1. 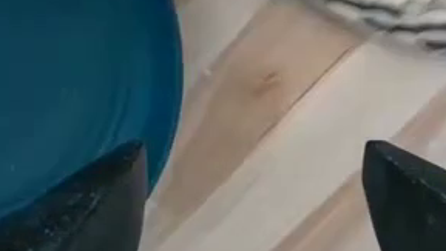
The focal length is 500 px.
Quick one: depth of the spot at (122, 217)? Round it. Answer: About 9 cm.
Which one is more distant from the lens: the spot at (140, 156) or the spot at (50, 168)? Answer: The spot at (50, 168) is the farther one.
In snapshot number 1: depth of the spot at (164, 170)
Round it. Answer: Roughly 22 cm from the viewpoint.
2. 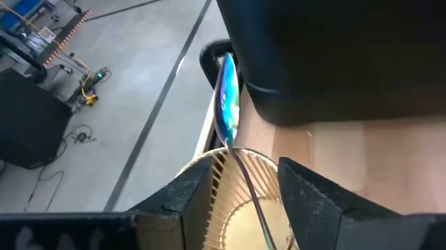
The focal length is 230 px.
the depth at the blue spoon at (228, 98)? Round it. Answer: Its depth is about 13 cm.
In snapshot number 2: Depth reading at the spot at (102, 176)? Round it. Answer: Close to 151 cm.
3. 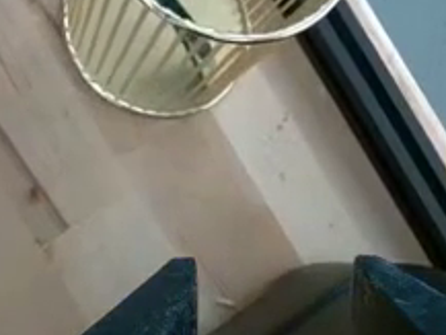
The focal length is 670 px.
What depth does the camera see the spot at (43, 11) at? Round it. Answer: Somewhere near 27 cm.
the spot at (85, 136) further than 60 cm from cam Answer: nope
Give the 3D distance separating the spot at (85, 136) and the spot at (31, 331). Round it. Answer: They're about 8 cm apart.
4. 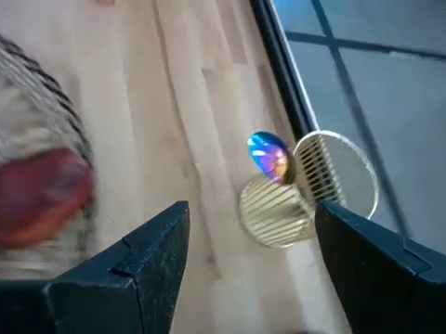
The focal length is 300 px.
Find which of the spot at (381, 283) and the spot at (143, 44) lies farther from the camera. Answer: My answer is the spot at (143, 44).
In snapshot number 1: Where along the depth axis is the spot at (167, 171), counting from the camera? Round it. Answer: Estimated at 22 cm.
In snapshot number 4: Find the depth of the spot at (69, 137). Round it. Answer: 27 cm, roughly.
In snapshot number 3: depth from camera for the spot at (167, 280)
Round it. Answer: That's 9 cm.
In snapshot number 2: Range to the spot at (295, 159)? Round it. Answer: Looks like 23 cm.
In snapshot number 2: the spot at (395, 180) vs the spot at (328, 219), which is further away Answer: The spot at (395, 180) sits farther back.
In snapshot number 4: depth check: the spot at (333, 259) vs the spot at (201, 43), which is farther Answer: The spot at (201, 43) is deeper.
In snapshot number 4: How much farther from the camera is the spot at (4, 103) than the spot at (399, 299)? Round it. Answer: by 20 cm
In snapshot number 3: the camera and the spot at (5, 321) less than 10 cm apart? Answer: nope
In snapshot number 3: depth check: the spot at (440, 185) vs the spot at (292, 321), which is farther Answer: The spot at (440, 185) sits farther back.
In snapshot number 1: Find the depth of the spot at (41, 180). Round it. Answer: 21 cm.
